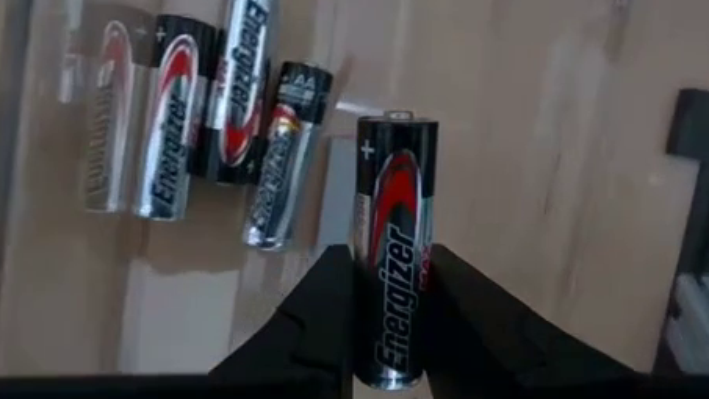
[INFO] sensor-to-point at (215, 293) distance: 5.7 inches
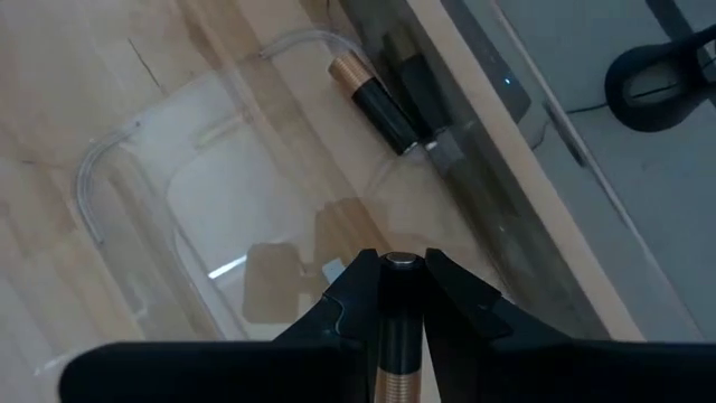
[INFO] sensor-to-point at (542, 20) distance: 6.5 inches
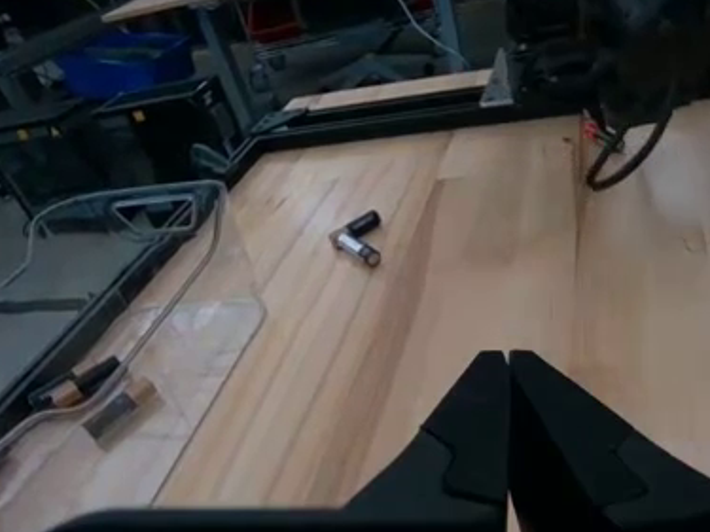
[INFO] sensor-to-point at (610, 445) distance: 2.6 inches
